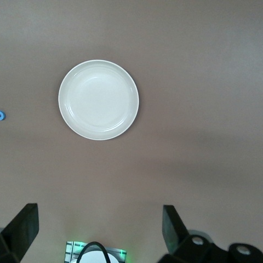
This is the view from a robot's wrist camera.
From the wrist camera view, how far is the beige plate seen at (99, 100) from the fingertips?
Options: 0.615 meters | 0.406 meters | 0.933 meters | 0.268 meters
0.406 meters
